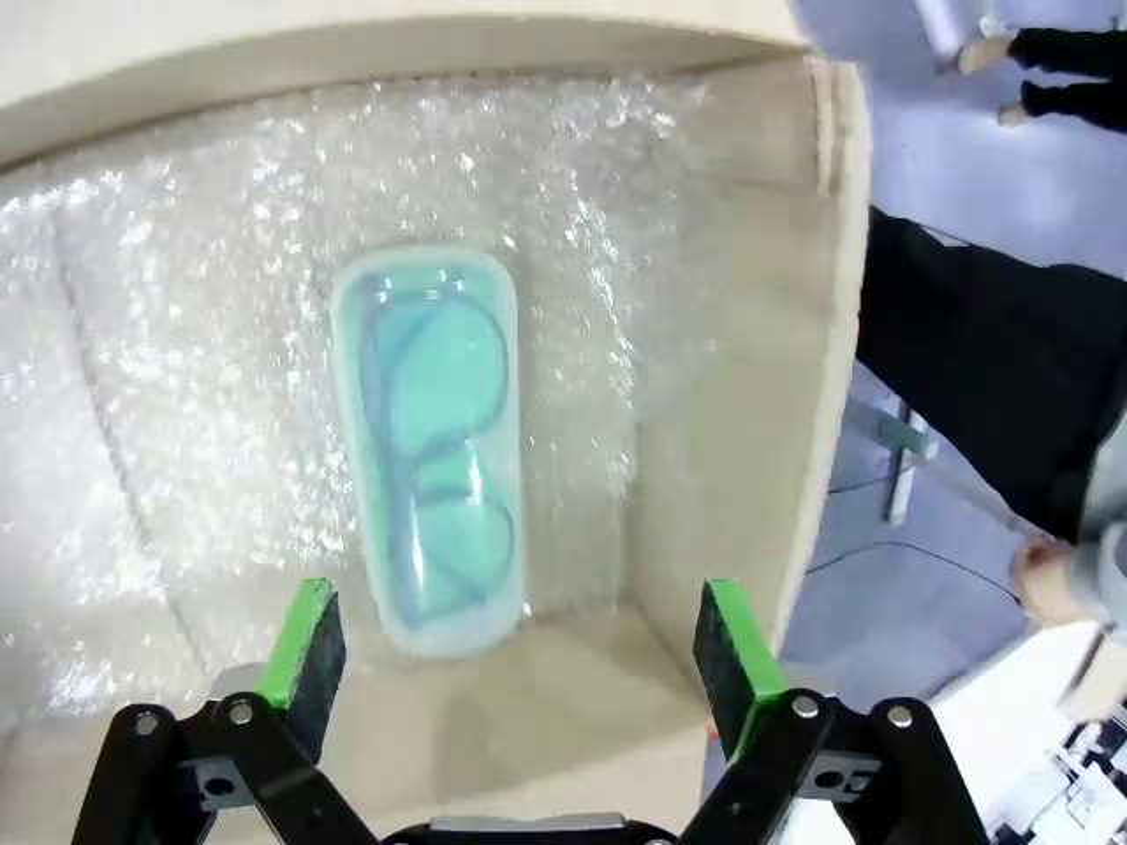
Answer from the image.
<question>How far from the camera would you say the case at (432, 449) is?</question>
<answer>8.3 inches</answer>
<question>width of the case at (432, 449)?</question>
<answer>2.3 inches</answer>
